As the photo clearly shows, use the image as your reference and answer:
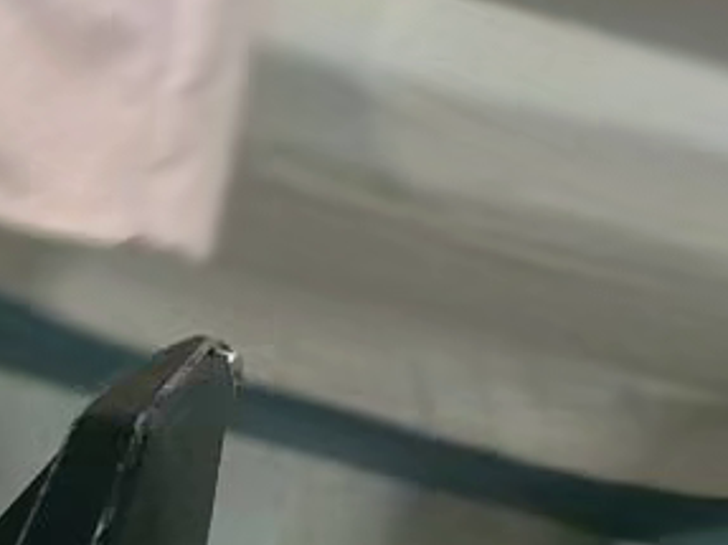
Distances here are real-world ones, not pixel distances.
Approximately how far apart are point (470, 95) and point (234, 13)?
7.2 centimetres

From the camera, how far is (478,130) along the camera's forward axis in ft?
1.012

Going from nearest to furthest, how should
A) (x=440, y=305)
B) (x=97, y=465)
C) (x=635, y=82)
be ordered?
(x=97, y=465) < (x=635, y=82) < (x=440, y=305)

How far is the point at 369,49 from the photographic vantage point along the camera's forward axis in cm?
30.7

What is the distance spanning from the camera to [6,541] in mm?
78

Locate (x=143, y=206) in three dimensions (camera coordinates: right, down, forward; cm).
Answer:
(-5.4, -1.7, 26.0)

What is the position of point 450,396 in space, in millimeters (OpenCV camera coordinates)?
(38, 53, 445)

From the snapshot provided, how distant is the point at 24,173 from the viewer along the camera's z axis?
0.803ft

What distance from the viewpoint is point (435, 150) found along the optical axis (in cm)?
31.4

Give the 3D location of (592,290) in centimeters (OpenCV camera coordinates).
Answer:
(7.6, 0.6, 33.9)

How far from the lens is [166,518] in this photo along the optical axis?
90mm

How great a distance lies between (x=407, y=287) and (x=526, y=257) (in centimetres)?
5.3

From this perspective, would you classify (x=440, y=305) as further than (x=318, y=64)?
Yes

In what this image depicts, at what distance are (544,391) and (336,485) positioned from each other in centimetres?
29.6

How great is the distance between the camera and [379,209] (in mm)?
334

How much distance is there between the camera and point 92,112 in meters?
0.250

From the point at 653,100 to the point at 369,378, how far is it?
19.6cm

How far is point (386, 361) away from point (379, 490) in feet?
0.906

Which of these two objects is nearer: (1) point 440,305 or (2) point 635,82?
(2) point 635,82

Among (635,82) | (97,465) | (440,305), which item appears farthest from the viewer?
(440,305)

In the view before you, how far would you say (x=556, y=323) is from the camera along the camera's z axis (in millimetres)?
366

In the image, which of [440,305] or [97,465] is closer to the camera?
[97,465]

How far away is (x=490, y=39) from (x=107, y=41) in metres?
0.114
